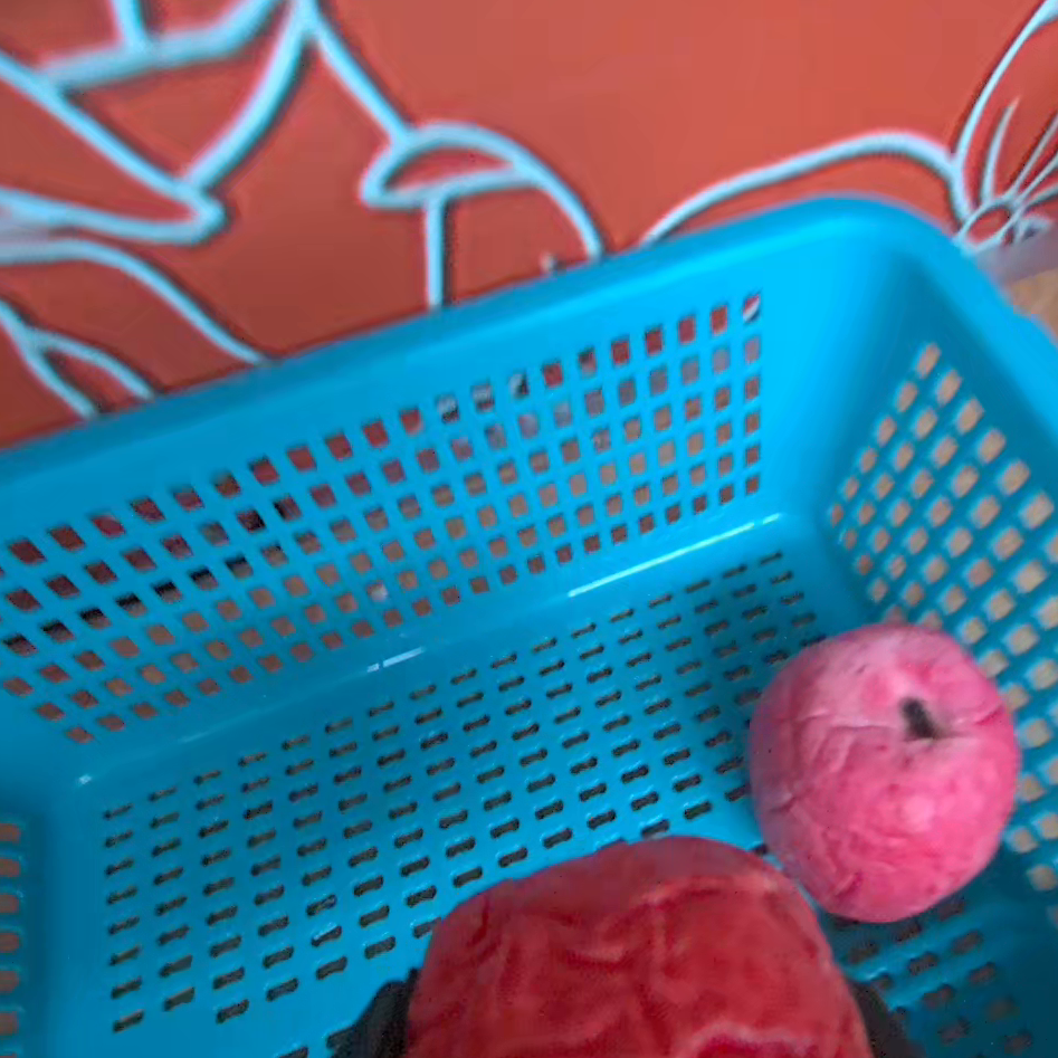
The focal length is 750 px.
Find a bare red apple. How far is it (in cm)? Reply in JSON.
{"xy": [884, 754], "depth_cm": 18.1}
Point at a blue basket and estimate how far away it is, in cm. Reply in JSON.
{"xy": [35, 782], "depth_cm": 24.4}
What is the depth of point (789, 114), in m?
0.28
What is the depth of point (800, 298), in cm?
22.7
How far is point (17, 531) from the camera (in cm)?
19.0
